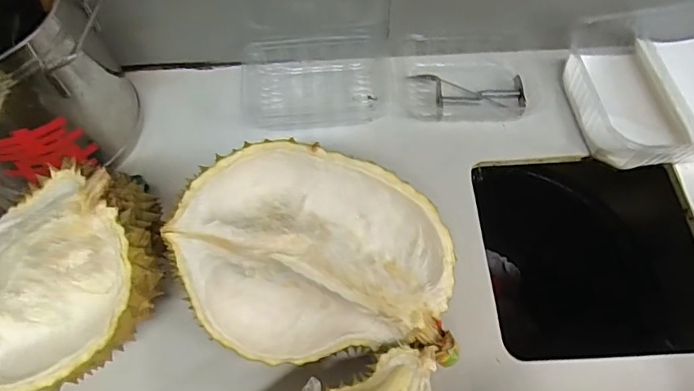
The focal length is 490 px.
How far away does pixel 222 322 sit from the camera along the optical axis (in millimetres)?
441

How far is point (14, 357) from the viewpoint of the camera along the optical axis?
44.7cm

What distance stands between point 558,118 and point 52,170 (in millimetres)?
560

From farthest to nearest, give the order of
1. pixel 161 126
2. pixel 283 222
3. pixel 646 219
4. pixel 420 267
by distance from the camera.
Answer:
1. pixel 646 219
2. pixel 161 126
3. pixel 420 267
4. pixel 283 222

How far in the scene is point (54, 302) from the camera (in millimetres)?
431

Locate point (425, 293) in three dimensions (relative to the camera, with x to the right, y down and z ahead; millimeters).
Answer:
(75, 94, 468)

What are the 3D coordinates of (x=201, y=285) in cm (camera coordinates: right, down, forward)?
(-12.6, 7.8, 42.1)

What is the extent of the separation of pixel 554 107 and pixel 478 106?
0.309 feet

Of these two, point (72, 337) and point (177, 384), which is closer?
point (72, 337)

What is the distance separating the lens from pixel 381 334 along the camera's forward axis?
46.2cm

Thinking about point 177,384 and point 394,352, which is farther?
point 177,384

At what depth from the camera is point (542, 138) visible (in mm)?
608

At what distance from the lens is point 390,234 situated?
1.640 ft

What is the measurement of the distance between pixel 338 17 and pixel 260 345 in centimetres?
42.5

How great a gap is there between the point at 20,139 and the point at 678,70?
0.752 meters

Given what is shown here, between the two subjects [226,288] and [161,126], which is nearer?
[226,288]

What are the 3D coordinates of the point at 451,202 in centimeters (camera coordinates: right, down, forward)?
(12.3, 0.9, 57.6)

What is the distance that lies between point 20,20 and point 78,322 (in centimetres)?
30.7

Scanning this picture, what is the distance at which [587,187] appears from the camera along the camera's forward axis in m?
0.862

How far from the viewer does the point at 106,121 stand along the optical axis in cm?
55.0

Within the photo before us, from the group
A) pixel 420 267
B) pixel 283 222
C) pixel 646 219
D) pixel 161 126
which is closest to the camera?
pixel 283 222

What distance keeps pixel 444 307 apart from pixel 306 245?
15.2 centimetres

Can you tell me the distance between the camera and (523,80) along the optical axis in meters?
0.640
